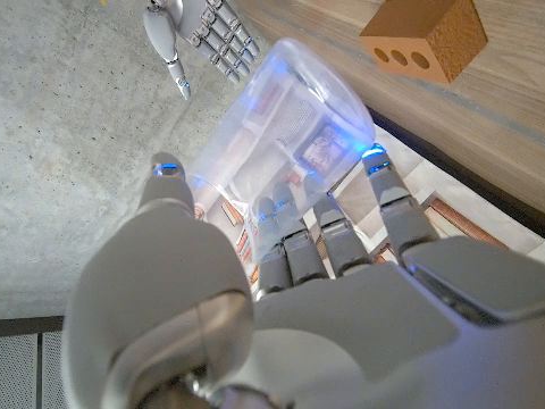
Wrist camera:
Estimate the real-world distance between the spot at pixel (16,350) and the spot at pixel (17,218). Around 0.612 m
Along the viewing direction, how far away is the block at (424,36)? Around 0.226 m
Let me check the distance from the spot at pixel (33,242) to the block at (424,36). Around 1.287 m
Is the spot at pixel (512,32) or the spot at pixel (206,125) the nearer one? The spot at pixel (512,32)
Estimate the distance from the camera to the spot at pixel (33,242). Around 0.893 m
Does the spot at pixel (179,51) lie farther from the camera than the spot at pixel (511,163)? Yes
